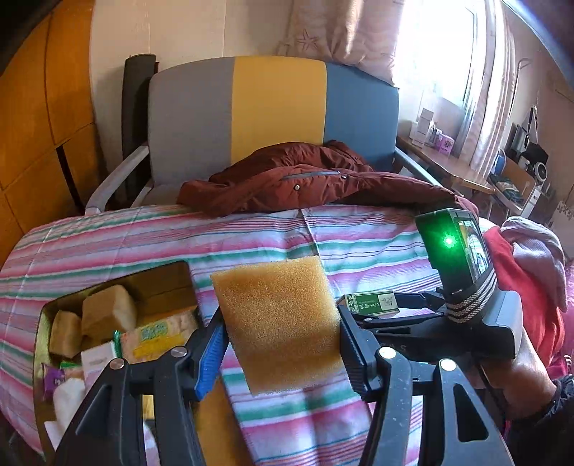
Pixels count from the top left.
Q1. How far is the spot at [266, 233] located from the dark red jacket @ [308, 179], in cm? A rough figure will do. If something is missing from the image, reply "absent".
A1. 13 cm

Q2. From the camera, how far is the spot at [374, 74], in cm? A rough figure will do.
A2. 67 cm

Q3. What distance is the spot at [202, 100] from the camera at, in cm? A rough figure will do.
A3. 68 cm

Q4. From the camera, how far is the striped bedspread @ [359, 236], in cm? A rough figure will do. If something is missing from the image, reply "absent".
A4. 39 cm

